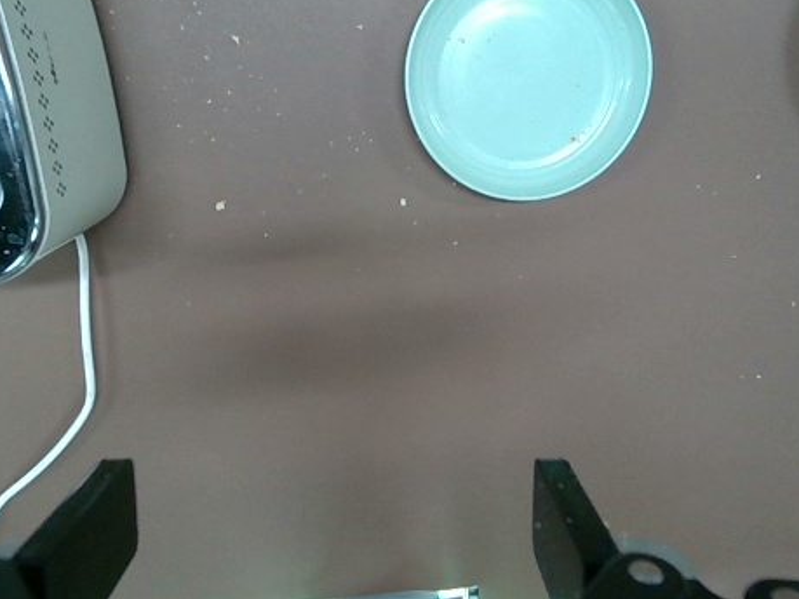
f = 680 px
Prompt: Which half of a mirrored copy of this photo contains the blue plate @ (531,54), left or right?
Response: left

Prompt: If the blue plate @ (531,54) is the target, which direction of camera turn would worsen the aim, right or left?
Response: left

